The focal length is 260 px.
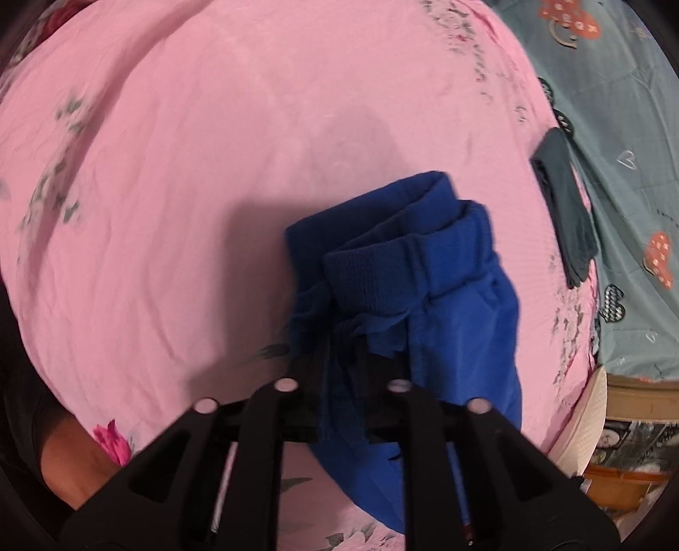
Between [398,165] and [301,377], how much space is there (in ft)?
0.50

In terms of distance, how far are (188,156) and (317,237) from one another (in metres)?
0.08

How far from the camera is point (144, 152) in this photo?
0.10 m

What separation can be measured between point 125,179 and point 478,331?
202 millimetres

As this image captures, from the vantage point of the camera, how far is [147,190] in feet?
0.33

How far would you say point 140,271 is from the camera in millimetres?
97

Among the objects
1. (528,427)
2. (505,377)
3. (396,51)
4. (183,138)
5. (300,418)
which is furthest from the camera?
(528,427)

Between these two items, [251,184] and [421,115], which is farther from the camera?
[421,115]

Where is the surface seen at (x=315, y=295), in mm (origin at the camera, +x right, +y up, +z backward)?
(-11, -11, -116)

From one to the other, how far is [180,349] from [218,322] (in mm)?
24

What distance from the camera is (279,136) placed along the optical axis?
134mm

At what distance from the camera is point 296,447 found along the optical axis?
125 mm

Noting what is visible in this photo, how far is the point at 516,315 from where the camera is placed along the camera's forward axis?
0.456ft

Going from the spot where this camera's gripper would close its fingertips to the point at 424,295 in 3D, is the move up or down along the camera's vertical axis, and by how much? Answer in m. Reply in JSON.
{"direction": "up", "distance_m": 0.024}

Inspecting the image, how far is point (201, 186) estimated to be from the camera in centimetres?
11.4

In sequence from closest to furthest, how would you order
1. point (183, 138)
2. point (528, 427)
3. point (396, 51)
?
point (183, 138) → point (396, 51) → point (528, 427)

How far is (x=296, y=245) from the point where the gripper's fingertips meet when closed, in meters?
0.05

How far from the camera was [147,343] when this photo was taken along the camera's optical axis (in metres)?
0.10

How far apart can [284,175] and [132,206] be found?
0.278 ft

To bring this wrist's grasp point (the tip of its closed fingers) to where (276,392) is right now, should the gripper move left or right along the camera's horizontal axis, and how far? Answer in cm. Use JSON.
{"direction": "left", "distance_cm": 1.9}

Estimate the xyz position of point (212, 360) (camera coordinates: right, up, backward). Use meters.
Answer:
(-0.062, -0.044, -0.111)

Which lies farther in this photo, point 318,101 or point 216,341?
point 318,101

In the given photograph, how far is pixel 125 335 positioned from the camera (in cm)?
8.9

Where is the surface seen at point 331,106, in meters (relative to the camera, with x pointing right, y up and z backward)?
(-0.005, 0.110, -0.150)

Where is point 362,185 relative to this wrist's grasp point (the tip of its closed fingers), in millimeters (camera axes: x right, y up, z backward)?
(15, 88, -27)

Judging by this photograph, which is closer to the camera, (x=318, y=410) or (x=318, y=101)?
(x=318, y=410)

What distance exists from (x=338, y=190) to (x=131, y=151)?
0.403 ft
